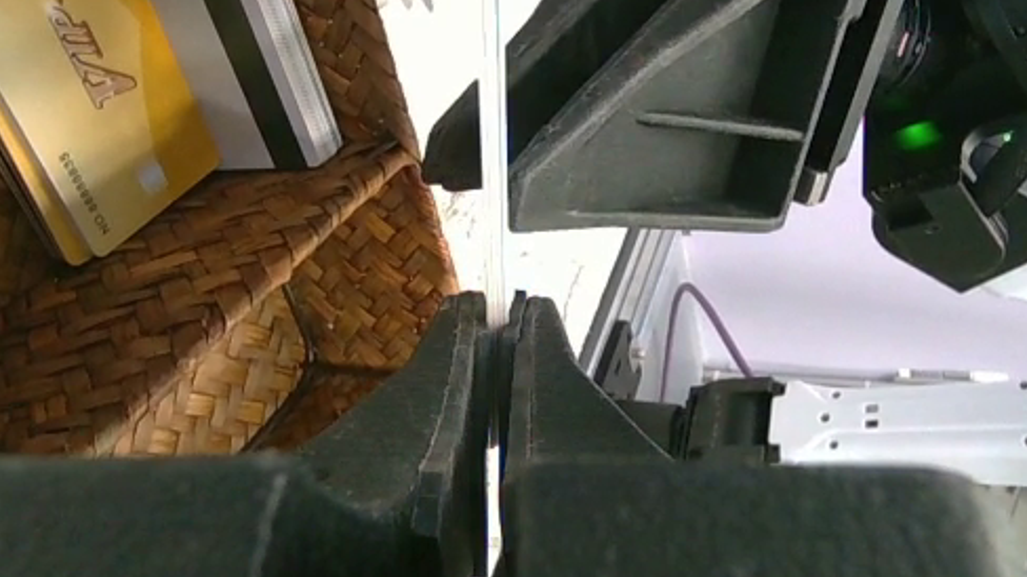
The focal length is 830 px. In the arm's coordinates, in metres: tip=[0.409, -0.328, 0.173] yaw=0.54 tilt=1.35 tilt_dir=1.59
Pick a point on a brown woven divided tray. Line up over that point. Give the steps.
Brown woven divided tray: pixel (22, 377)
Where the gripper would land: (102, 315)
Offset right in the picture ≈ -0.012 m
Offset up in the picture ≈ -0.014 m
Picture right, in the arm's axes = (cos(yaw), sin(yaw)) = (cos(0.54), sin(0.54)) = (0.858, 0.514)
Picture up, in the arm's axes = (-sin(yaw), cos(yaw)) = (-0.514, 0.858)
Move = offset right × picture right + offset up × picture up = -0.012 × (0.858, 0.514) + (-0.014) × (-0.514, 0.858) = (-0.003, -0.018) m
Goal = tip + move = (0.409, -0.328) + (-0.003, -0.018) = (0.406, -0.346) m
Distance to move = √((-0.003)² + (-0.018)²) = 0.018 m
Lined up to begin with (within 0.02 m)? 0.018 < 0.02, so yes
